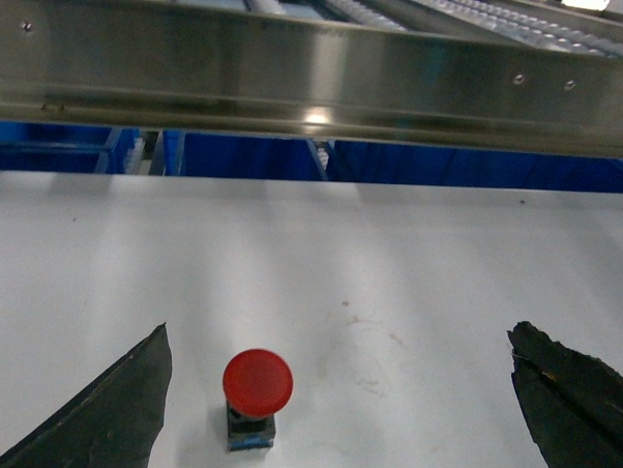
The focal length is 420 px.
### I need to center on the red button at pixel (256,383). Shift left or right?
Left

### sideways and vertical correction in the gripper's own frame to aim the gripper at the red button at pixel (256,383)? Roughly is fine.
Left by 1 inch; down by 4 inches

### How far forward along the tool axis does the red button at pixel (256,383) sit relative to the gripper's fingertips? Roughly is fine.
3 inches

